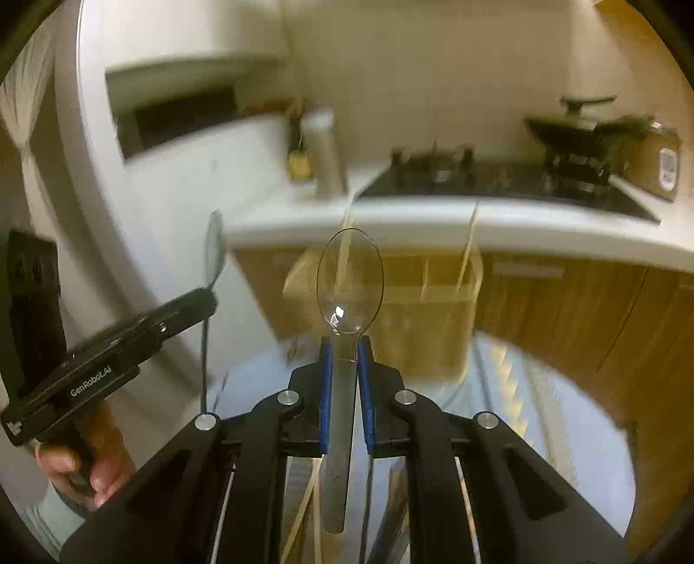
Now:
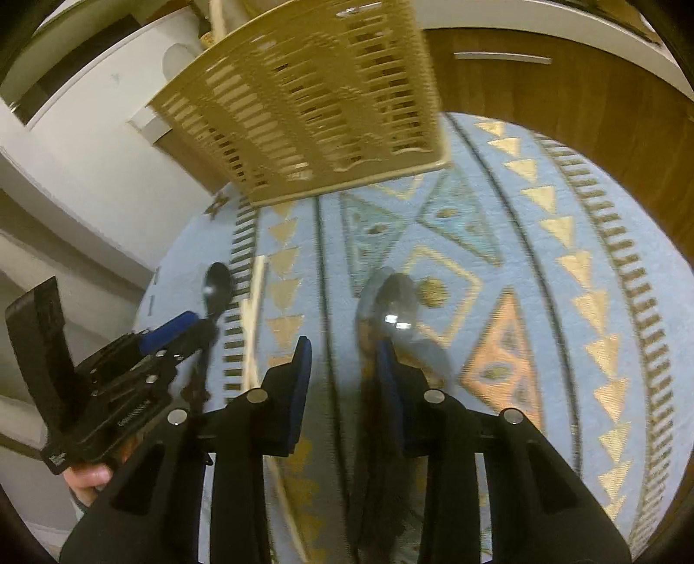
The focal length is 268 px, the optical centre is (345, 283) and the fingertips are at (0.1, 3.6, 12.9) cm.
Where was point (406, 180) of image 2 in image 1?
[435, 387]
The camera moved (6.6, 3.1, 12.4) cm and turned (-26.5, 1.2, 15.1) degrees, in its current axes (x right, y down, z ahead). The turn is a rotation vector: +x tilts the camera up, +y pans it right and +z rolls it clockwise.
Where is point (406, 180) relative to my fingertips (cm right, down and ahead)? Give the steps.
In image 1: (435, 387)
Lens distortion: too large to triangulate
Estimated depth ≈ 18.6 cm
Right of the camera ≈ 4.5 cm
Down from the camera ≈ -7.6 cm
From the fingertips = (right, down, depth) - fingertips = (4.5, -7.6, 18.6) - (0.1, 3.6, 12.9) = (4.4, -11.2, 5.7) cm
Between the fingers? no
